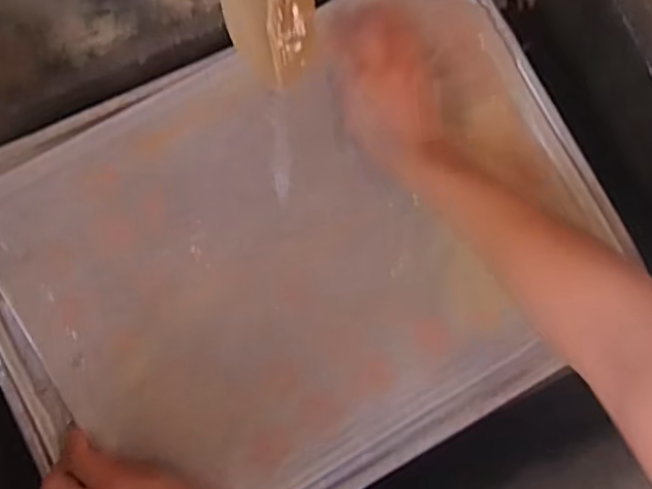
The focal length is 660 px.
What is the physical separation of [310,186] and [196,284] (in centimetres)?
12.1

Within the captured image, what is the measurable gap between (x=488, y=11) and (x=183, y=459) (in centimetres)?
45.0

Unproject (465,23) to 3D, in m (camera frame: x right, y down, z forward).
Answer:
(0.119, -0.188, 0.559)

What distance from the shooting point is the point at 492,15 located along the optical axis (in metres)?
0.566

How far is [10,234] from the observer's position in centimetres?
52.8

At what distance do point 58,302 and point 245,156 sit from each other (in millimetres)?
186

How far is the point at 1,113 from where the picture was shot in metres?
0.513

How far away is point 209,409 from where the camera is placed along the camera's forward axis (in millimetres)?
538

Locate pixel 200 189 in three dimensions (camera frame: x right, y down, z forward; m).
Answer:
(-0.100, -0.044, 0.533)

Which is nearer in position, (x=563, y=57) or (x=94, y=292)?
(x=94, y=292)

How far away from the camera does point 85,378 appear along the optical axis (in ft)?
1.718

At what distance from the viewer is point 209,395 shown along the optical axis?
53.9 cm

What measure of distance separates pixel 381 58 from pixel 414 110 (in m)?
0.048

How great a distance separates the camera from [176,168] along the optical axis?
0.531 meters

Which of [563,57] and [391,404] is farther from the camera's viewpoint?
[563,57]

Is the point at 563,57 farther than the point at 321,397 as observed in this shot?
Yes

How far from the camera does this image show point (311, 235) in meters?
0.541

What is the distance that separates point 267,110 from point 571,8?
0.293 m

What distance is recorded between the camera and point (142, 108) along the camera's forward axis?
0.533 meters

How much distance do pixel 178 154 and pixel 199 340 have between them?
0.150 m

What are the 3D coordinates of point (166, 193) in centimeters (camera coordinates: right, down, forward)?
(-12.7, -4.1, 53.4)
